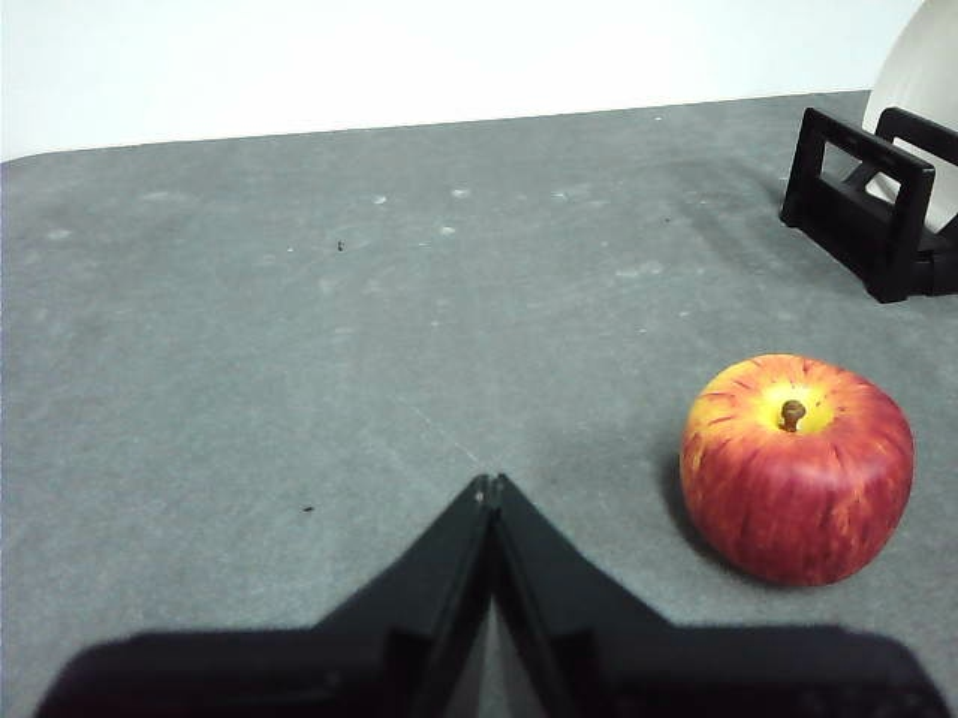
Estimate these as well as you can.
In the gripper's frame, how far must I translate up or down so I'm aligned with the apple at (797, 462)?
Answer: down 3.0 cm
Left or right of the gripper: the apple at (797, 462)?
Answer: right
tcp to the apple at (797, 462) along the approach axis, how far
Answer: 7.7 cm
